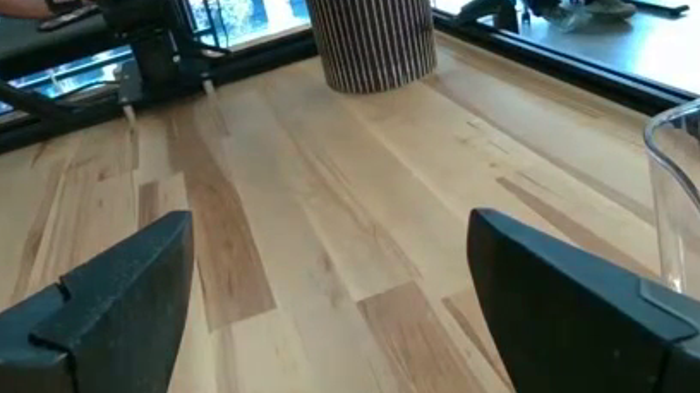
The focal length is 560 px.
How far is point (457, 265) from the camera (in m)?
0.337
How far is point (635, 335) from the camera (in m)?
0.063
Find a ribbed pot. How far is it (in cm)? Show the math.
Pixel: (371, 18)
Edge pixels: (319, 46), (431, 21)
Apparent span = √((431 - 319)² + (46 - 21)²) = 115 px
Physical span ≈ 12.2 cm
Depth = focal length × physical span / apparent span = 560 × 12.2 / 115 = 59.4 cm
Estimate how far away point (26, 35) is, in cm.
112.2
